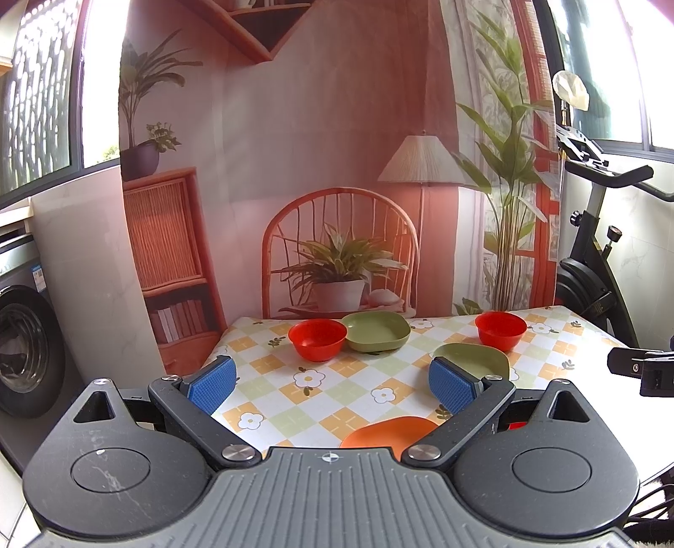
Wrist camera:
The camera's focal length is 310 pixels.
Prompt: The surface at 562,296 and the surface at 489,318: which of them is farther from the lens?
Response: surface at 562,296

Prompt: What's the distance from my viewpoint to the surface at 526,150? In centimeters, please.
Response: 74.8

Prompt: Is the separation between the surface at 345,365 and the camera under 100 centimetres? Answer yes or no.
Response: yes

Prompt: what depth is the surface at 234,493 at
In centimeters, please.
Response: 4.6

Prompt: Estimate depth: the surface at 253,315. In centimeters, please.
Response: 87.7

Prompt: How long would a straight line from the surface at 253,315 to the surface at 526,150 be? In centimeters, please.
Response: 95.4

